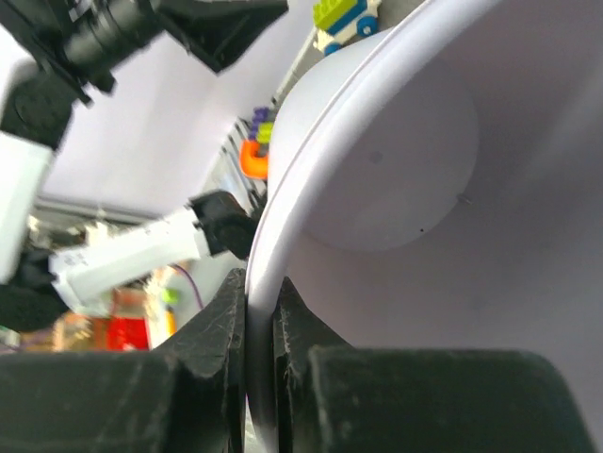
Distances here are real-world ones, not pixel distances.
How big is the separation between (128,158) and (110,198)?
0.111 metres

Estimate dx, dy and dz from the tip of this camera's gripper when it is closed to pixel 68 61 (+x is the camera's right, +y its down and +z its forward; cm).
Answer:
(-20.2, -17.3, 21.5)

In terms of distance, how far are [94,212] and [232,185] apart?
31.1 cm

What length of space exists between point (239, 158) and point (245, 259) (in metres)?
0.227

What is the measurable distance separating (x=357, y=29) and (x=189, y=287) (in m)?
0.605

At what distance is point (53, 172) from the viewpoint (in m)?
0.754

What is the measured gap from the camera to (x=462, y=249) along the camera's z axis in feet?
0.784

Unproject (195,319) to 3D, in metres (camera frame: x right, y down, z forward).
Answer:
(-0.025, 0.022, 0.095)

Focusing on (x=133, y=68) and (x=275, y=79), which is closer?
(x=133, y=68)

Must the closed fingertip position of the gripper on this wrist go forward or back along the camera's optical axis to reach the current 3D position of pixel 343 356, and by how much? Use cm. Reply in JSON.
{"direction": "back", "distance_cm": 11.5}

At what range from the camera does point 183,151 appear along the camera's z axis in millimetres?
832

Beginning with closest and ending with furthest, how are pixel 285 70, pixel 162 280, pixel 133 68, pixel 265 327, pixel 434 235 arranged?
pixel 265 327
pixel 434 235
pixel 133 68
pixel 285 70
pixel 162 280

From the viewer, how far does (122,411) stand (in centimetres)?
2.9

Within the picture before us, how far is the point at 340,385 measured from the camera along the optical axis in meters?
0.032

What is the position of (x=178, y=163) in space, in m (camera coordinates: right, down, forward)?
(-0.261, -0.132, 0.847)

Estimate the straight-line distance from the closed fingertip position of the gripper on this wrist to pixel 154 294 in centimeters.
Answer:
95.4

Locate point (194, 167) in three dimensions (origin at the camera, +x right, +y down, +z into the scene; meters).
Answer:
(-0.232, -0.127, 0.870)

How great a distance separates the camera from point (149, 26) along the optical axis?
353 mm

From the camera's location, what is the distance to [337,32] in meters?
0.573

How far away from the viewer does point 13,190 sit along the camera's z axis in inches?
15.48

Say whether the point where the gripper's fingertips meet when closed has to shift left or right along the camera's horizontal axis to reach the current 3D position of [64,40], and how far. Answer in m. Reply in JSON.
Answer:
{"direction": "left", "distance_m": 0.202}

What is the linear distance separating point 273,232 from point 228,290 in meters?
0.026

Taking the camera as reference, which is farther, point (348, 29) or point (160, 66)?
point (160, 66)

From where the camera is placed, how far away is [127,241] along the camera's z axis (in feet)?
1.689

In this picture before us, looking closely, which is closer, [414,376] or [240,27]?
[414,376]

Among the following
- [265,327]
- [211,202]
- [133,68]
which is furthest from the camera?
[133,68]

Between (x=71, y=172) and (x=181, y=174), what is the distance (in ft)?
0.712
